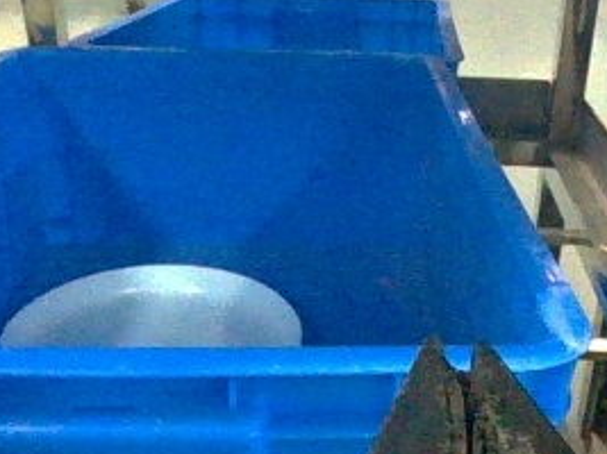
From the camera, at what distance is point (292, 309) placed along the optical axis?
634 millimetres

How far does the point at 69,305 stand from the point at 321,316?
0.571 ft

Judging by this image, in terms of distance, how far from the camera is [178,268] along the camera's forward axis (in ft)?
2.171

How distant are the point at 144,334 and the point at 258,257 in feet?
0.449

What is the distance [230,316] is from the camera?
0.640 metres

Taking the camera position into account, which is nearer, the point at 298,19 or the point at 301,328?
the point at 301,328

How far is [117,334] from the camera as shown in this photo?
63.3 centimetres

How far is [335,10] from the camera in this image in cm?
115.0

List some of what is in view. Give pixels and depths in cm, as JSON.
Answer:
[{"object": "tray", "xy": [153, 312], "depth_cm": 64.8}]

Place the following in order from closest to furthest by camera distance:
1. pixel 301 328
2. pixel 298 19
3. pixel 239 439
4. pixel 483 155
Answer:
pixel 239 439 < pixel 483 155 < pixel 301 328 < pixel 298 19

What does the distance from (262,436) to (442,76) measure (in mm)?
410

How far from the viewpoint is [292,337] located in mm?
615

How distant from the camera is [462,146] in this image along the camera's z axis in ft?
1.684

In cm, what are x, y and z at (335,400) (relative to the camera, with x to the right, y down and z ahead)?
(1.0, 5.4, 29.1)

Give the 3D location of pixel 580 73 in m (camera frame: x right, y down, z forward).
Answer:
(0.341, -0.189, 1.092)

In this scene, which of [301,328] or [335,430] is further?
[301,328]

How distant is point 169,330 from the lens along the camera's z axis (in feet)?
2.089

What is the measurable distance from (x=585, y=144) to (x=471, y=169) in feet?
1.976
